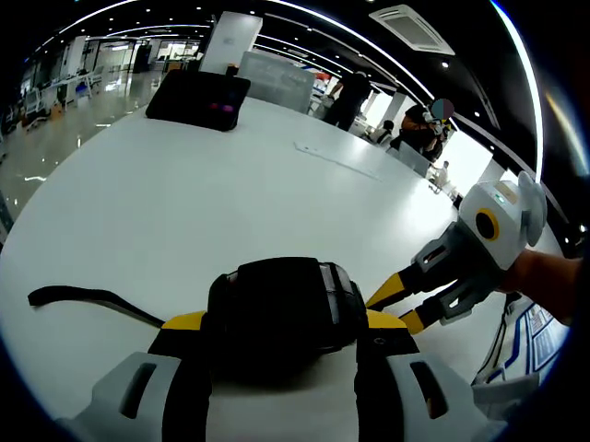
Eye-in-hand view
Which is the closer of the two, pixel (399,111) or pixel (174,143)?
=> pixel (174,143)
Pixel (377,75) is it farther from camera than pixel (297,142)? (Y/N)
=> Y
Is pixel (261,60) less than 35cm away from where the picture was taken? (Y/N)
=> N
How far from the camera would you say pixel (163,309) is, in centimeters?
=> 11.6
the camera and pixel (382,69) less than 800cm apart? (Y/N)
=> Y
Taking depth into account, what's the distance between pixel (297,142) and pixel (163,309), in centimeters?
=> 49.8
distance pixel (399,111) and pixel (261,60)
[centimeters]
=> 561.7
